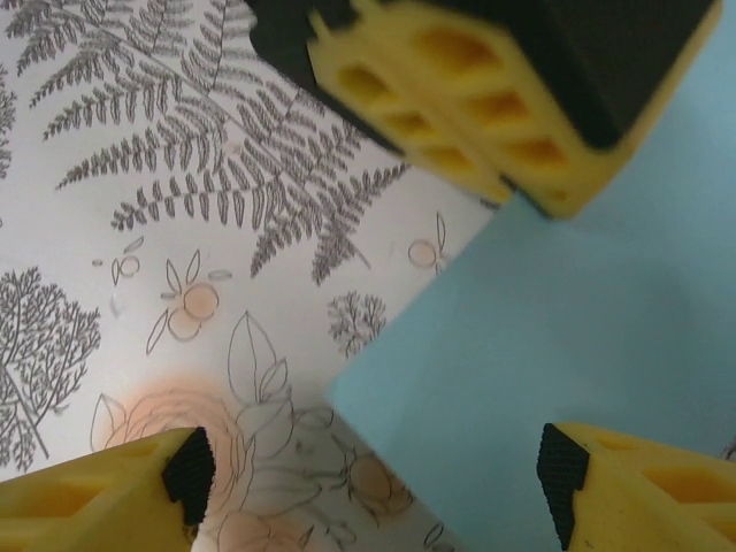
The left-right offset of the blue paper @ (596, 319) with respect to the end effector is 2.5 inches right.
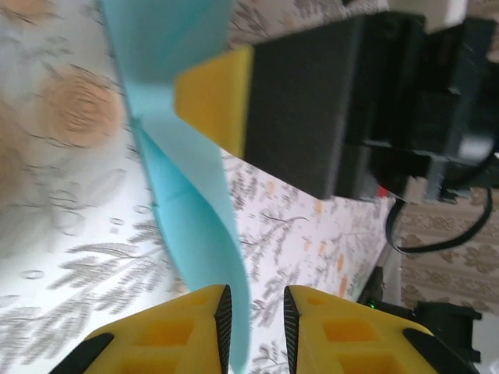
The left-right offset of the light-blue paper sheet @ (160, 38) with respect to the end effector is 1.7 inches left.
